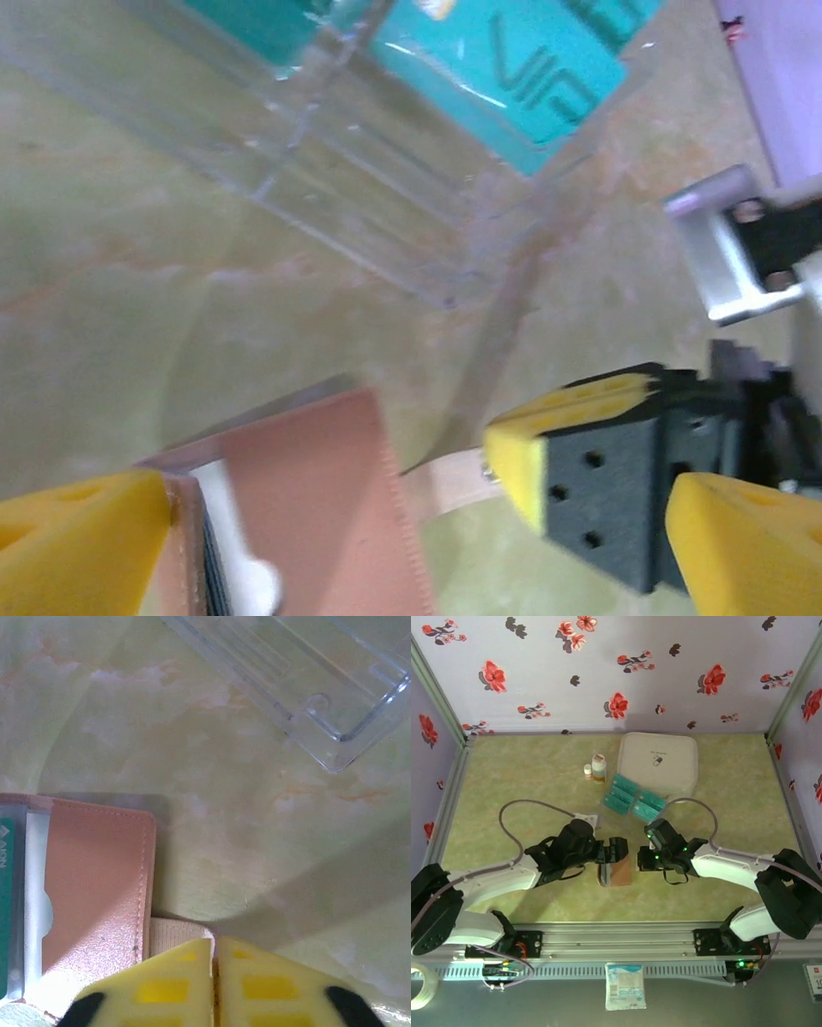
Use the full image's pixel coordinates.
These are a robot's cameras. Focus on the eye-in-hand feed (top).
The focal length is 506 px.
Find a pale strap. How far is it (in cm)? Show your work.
Location: (450, 485)
Opposite edges: (442, 458), (458, 508)
Span in the image = sqrt((458 - 442)**2 + (508 - 458)**2) = 52 px
True span ~ 2.2 cm
Distance = focal length * true span / span in the image = 506 * 2.2 / 52 = 21.4 cm
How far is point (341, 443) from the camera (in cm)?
18.9
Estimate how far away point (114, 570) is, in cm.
7.9
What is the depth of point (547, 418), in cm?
17.7
